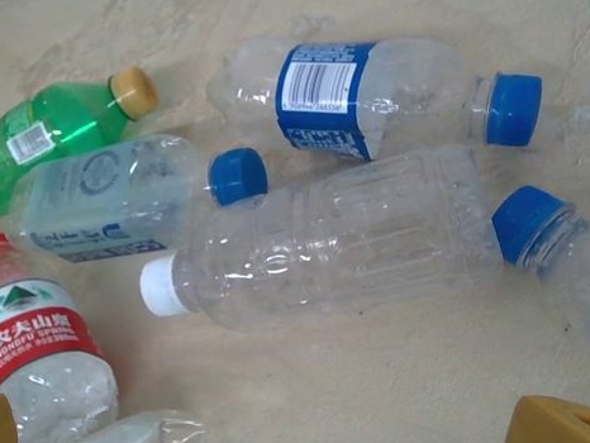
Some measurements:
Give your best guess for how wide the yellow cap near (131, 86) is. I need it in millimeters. 25
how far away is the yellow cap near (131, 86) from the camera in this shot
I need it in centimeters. 31.4
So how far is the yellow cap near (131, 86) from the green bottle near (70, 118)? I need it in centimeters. 4.4
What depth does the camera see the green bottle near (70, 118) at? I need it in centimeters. 31.7
